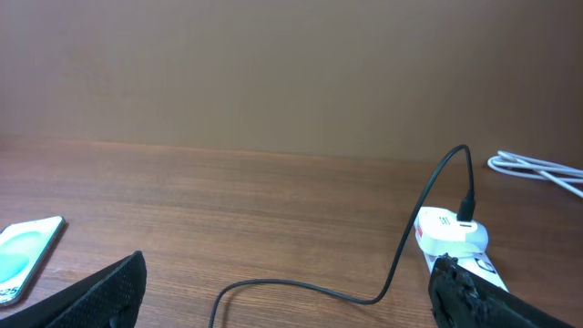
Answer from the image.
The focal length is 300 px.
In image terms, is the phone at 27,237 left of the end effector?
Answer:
Yes
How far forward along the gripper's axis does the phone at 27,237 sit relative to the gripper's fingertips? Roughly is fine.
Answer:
23 cm in the pointing direction.
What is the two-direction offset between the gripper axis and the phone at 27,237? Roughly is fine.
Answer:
Shift 34 cm to the left and 17 cm down.
